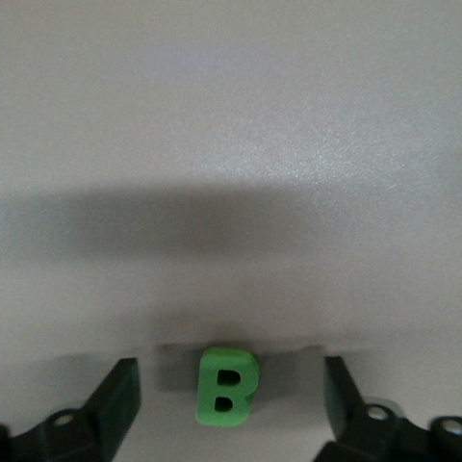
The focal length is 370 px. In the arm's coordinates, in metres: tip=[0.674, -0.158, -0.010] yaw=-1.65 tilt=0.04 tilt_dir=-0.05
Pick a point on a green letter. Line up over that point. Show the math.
Green letter: at (229, 371)
Going straight down, the gripper lands at: (231, 368)
Offset right in the image ≈ 0.000 m
Offset up in the image ≈ 0.001 m
Image right, in the arm's axes = (cos(yaw), sin(yaw)) = (cos(-1.65), sin(-1.65)) = (-0.079, -0.997)
Image up, in the arm's axes = (-sin(yaw), cos(yaw)) = (0.997, -0.079)
Move = offset right · image right + offset up · image up = 0.000 · (-0.079, -0.997) + 0.001 · (0.997, -0.079) = (0.001, 0.000) m
New position = tip + move = (0.674, -0.158) + (0.001, 0.000) = (0.675, -0.158) m
Length of the move = √(0.001² + 0.000²) = 0.001 m
Lined up before moving (within 0.02 m)? 0.001 < 0.02, so yes
